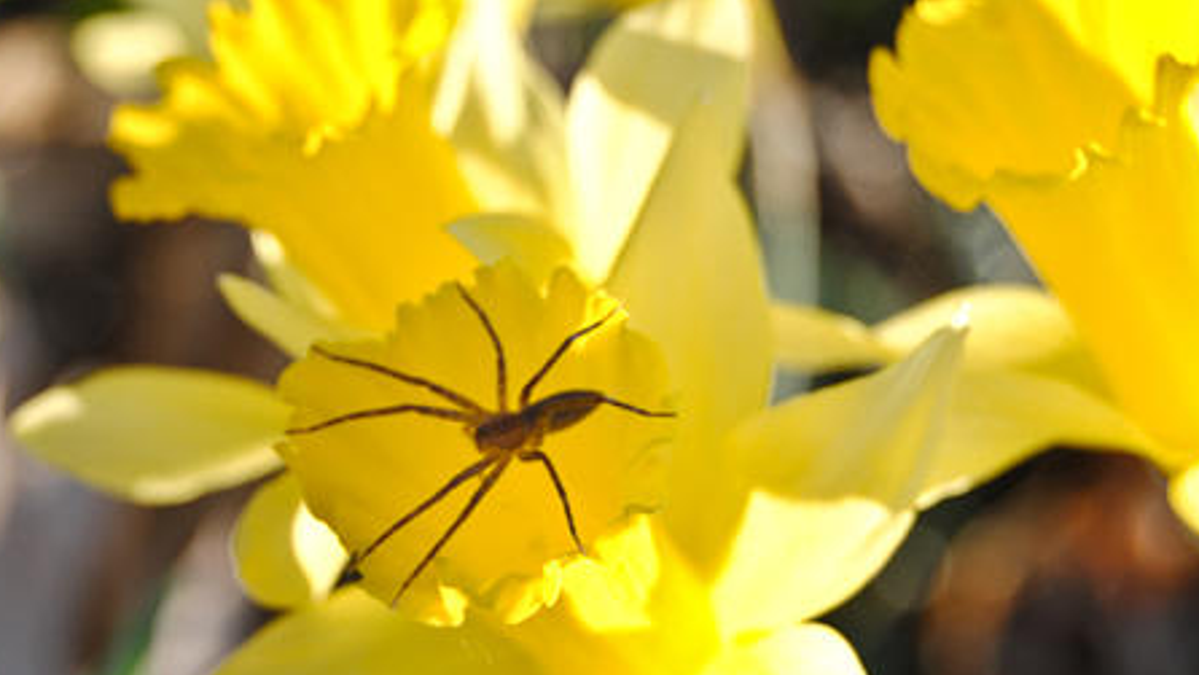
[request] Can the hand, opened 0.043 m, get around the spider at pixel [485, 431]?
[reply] yep
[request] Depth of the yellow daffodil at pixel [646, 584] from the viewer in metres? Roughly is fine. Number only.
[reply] 0.24
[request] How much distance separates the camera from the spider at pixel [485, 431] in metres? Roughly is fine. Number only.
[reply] 0.23
